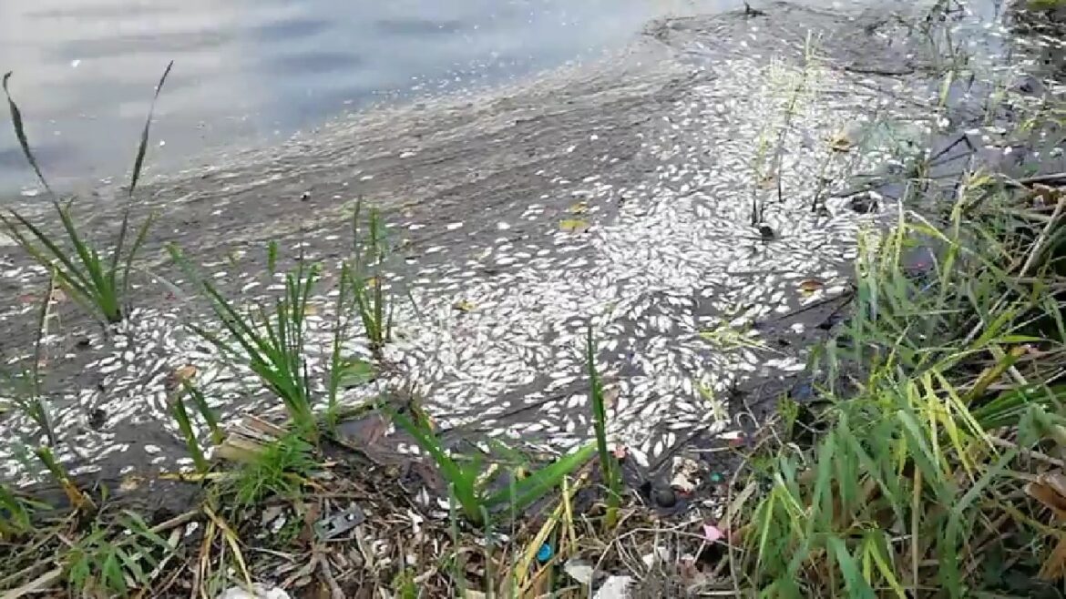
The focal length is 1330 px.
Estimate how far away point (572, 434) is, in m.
3.23
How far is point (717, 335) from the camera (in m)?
3.48
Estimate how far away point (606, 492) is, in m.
3.07
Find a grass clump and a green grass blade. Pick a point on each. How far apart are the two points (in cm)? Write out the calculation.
Grass clump: at (485, 476), depth ≈ 312.3 cm
Green grass blade: at (146, 131), depth ≈ 327.2 cm
Difference in the image plane ≈ 118.3 cm
Depth difference = 327.2 − 312.3 = 14.9 cm
Total distance = √(difference in the image plane² + depth difference²) = √(118.3² + 14.9²) = 119.2 cm
